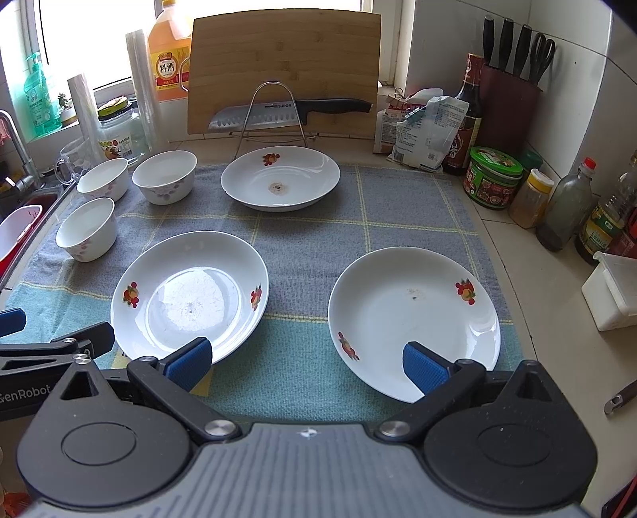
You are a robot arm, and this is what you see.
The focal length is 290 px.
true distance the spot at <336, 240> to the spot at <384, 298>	10.7 cm
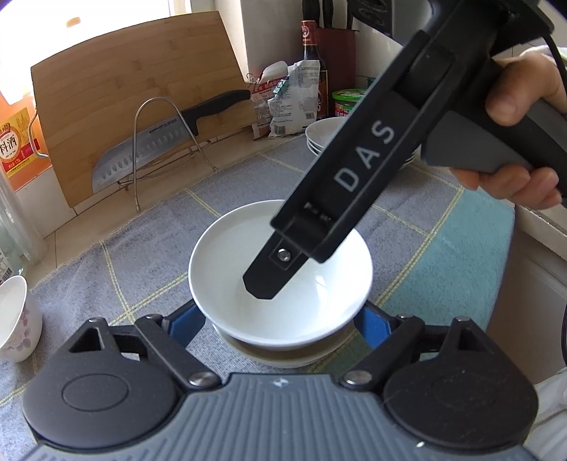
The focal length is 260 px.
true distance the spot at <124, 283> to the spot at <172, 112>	26.0 cm
